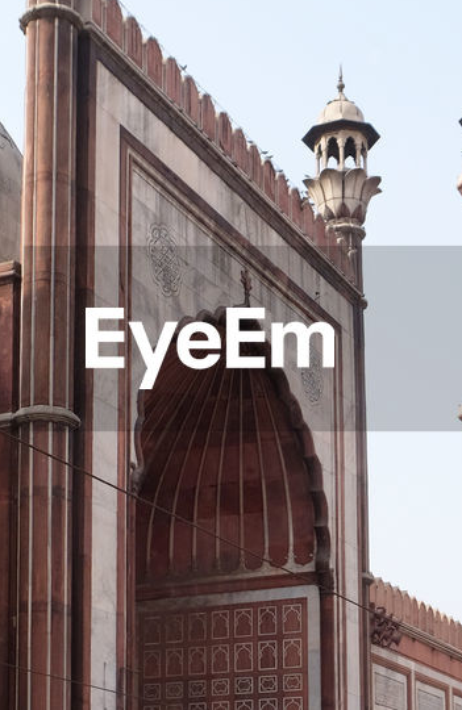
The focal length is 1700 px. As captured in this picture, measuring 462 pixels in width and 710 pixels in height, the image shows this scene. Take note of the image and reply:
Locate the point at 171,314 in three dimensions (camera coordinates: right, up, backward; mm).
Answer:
(-738, 501, -21140)

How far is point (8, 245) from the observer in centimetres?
2393

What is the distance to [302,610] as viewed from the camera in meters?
25.7

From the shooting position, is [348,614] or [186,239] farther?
[348,614]

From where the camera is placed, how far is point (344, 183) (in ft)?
96.8

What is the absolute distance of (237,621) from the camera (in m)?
26.0

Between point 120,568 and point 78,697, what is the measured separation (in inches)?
69.6

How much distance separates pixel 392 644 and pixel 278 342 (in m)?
7.44

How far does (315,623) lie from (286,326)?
14.7 feet

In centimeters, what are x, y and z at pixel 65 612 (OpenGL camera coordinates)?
(-171, -266, -1752)

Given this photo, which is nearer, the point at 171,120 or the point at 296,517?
the point at 171,120

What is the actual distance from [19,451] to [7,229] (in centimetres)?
671

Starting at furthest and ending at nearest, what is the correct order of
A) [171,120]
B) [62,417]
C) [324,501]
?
[324,501] → [171,120] → [62,417]

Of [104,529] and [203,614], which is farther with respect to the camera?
[203,614]

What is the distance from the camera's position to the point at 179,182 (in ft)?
71.2

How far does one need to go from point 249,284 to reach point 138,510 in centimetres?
493

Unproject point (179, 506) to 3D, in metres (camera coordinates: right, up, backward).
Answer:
(-0.81, -2.39, -26.69)

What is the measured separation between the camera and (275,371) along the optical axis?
82.0 feet

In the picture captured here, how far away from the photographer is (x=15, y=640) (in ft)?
57.6

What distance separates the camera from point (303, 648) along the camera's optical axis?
83.7 feet

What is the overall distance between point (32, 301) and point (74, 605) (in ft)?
10.7

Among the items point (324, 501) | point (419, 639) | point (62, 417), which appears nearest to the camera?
point (62, 417)

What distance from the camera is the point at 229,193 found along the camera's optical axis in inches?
926
